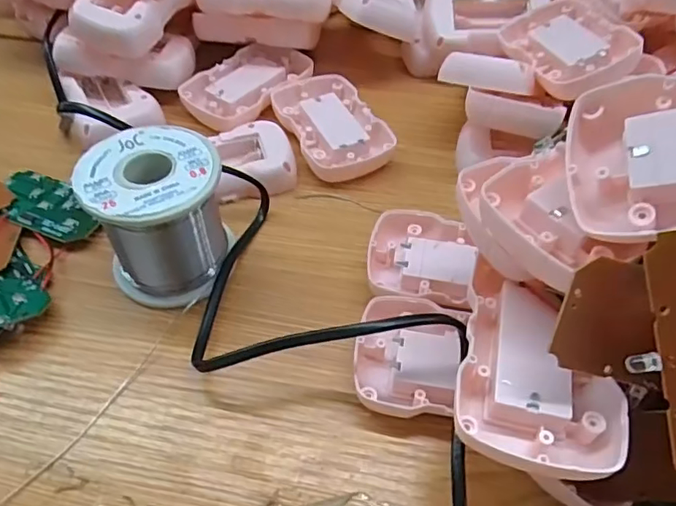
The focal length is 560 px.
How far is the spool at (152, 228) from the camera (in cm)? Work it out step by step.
Endpoints: (154, 125), (154, 308)
Actual size ~ 8.9 cm
Apparent size = 308 - 125 = 183 px
Distance from the camera = focal length * actual size / apparent size = 560 * 8.9 / 183 = 27.2 cm
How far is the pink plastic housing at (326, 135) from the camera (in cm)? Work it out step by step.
Endpoints: (303, 79), (366, 174)
Actual size ~ 7.3 cm
Apparent size = sqrt((366 - 303)**2 + (174 - 79)**2) = 114 px
Distance from the camera = focal length * actual size / apparent size = 560 * 7.3 / 114 = 35.9 cm
